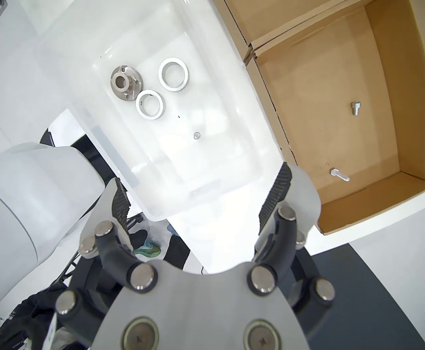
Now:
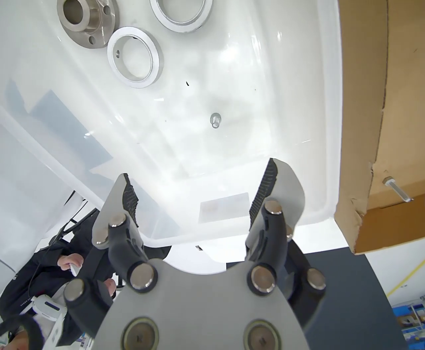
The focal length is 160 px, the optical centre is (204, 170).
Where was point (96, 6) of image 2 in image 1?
[131, 80]
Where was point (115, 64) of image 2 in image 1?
[139, 108]
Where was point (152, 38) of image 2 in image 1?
[160, 95]
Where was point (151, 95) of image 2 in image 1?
[158, 124]
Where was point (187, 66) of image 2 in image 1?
[178, 107]
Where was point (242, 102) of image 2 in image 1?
[211, 124]
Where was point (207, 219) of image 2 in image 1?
[192, 197]
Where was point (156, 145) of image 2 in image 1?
[160, 157]
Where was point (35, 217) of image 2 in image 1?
[65, 213]
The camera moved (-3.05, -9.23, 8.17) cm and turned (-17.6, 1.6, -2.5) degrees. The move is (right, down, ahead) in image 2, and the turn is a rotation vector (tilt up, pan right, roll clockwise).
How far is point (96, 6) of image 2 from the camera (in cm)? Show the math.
Match in image 1: (131, 80)
Lens distortion: too large to triangulate
Depth by eye ≈ 11.7 cm
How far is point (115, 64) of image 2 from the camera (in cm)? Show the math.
Match in image 1: (139, 108)
Lens distortion: too large to triangulate
Depth by eye ≈ 14.5 cm
